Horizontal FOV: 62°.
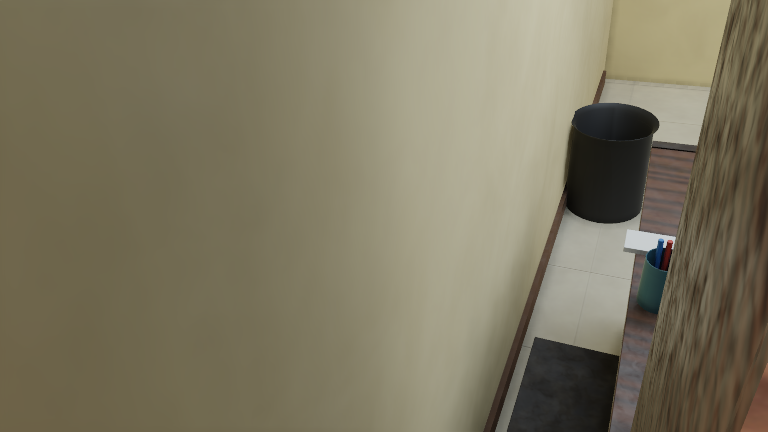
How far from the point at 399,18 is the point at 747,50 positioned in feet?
1.435

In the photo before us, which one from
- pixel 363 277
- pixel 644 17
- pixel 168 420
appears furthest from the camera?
pixel 644 17

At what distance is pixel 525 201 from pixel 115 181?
172.1cm

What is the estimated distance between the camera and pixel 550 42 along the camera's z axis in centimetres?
195.7

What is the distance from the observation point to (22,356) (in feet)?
1.202

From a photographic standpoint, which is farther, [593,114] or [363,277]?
[593,114]

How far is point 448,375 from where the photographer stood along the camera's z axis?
1.401 metres

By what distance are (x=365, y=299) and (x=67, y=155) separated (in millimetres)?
532

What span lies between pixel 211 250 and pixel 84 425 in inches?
6.24

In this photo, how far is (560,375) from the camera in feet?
5.492

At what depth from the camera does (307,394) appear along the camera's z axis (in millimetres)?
735

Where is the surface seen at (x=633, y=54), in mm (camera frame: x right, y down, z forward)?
(1620, -1049, 4125)

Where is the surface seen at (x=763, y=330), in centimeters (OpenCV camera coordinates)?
(16.3, 4.9, 27.2)

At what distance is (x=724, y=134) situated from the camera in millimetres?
519

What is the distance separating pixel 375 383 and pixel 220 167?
1.776ft

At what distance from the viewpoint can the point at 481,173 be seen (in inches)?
54.21

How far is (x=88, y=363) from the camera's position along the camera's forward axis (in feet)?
1.359

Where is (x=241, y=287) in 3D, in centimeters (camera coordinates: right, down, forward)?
(-12.8, 6.4, 56.9)

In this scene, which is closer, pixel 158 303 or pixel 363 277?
pixel 158 303

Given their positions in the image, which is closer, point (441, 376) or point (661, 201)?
point (441, 376)

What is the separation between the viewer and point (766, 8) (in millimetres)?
417

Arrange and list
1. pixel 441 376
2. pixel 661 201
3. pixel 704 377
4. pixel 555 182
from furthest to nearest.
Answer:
1. pixel 555 182
2. pixel 661 201
3. pixel 441 376
4. pixel 704 377

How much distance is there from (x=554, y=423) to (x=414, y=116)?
98.4cm
